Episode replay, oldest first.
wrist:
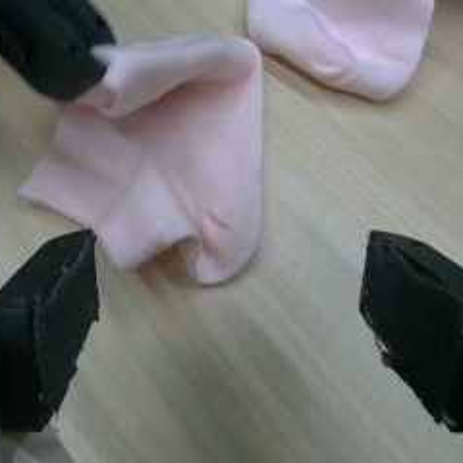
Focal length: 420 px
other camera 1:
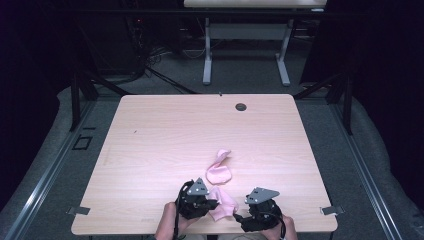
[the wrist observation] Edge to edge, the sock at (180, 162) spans 9cm.
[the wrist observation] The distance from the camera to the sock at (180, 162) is 16cm.
